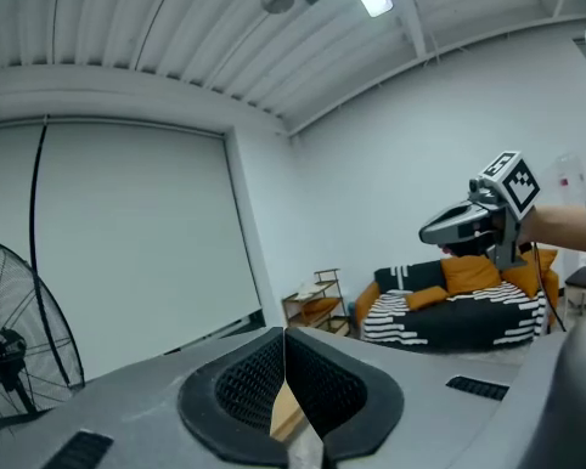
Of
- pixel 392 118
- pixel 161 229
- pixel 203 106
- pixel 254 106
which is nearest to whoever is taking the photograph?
pixel 161 229

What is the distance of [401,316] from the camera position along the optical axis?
1.340m

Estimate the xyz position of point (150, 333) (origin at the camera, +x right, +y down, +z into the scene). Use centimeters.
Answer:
(-100.2, 70.7, 98.5)

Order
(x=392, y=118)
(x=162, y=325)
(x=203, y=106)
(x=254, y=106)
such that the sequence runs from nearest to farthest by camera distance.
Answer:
(x=162, y=325)
(x=203, y=106)
(x=392, y=118)
(x=254, y=106)

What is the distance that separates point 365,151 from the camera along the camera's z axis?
6.480 feet

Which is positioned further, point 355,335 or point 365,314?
point 355,335

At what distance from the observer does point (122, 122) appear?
1.030 meters

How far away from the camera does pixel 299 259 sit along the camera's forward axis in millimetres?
2062

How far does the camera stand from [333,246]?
7.663ft

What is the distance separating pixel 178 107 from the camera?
1.240 m

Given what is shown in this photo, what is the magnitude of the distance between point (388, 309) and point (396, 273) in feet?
1.640

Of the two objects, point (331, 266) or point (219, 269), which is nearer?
point (219, 269)

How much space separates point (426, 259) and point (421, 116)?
151.3 centimetres

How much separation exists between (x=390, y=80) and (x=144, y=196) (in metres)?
2.774

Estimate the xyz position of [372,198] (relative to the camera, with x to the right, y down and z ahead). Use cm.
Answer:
(90.6, -40.8, 200.1)

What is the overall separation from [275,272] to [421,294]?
1344 mm

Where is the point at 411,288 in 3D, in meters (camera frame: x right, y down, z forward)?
(1.245, 0.558, 1.718)

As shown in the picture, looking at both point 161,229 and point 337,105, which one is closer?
point 161,229

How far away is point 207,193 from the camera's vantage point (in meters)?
1.599

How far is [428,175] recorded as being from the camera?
1.621 m

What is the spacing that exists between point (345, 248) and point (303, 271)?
62.1 centimetres

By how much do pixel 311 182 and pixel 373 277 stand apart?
1.436m

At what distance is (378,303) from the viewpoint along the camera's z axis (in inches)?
67.35
